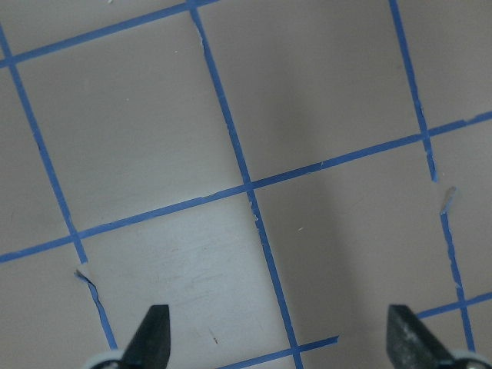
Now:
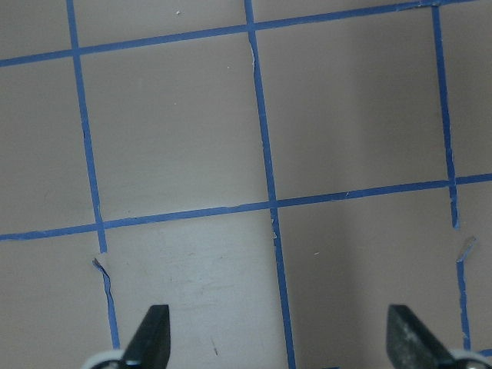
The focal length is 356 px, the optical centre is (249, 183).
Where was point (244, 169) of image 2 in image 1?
[213, 155]
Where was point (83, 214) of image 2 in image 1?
[55, 227]
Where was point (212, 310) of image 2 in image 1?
[205, 301]
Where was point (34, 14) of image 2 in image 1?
out of view
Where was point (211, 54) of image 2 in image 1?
[157, 40]
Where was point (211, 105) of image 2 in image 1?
[167, 94]
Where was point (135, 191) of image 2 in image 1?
[105, 196]
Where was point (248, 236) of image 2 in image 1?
[229, 222]
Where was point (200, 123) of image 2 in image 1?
[159, 115]
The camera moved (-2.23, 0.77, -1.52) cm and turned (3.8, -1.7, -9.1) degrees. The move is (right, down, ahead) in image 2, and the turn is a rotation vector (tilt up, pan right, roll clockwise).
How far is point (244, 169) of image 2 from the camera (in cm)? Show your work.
Match in image 1: (213, 155)
Lens distortion: small
With the camera's turn undone = (213, 155) rotated by (-3.8, 1.7, 9.1) degrees = (227, 174)
Shift in x = 227 - 244 = -17 px
Pixels from centre = 227 - 249 = -22 px
Depth = (focal length * move right - pixels from centre * move ahead) / shift = (356 * (-2.23) - (-22) * (-1.52)) / (-17) = (-793.88 - 33.44) / (-17) = -827.32 / (-17) = 48.7 cm
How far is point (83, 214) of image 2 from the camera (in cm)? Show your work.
Match in image 1: (55, 227)
Lens distortion: small
With the camera's turn undone = (55, 227) rotated by (-3.8, 1.7, 9.1) degrees = (61, 220)
Shift in x = 61 - 83 = -22 px
Pixels from centre = 61 - 249 = -188 px
Depth = (focal length * move right - pixels from centre * move ahead) / shift = (356 * (-2.23) - (-188) * (-1.52)) / (-22) = (-793.88 - 285.76) / (-22) = -1079.64 / (-22) = 49.1 cm
